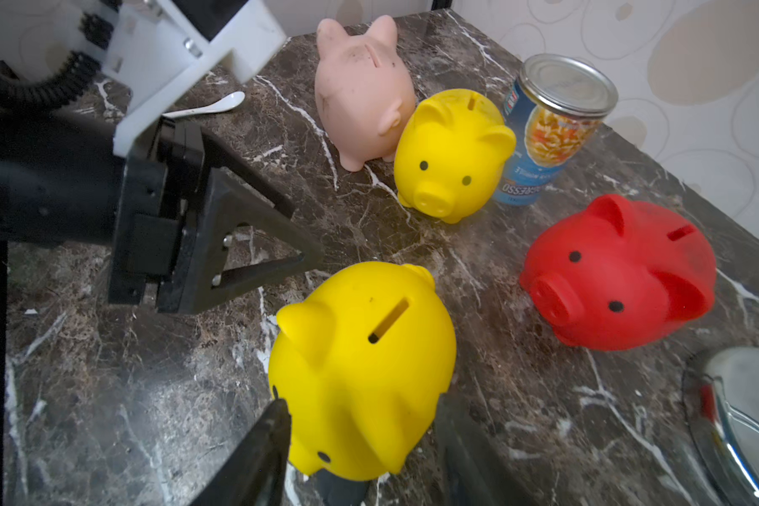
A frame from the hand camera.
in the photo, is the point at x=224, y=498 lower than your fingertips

Yes.

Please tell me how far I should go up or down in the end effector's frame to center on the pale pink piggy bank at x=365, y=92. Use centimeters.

It's 9.4 cm up in the gripper's frame.

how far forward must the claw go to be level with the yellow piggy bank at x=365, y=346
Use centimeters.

Around 3.5 cm to go.

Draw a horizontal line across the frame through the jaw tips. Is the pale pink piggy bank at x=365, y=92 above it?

Yes.

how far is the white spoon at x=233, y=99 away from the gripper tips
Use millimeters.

It's 382 mm.

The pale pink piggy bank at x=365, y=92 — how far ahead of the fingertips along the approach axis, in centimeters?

22.8 cm from the fingertips.

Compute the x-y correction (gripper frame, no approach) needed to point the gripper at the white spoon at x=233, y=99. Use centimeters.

Move the gripper 16.5 cm left and 8.9 cm up.

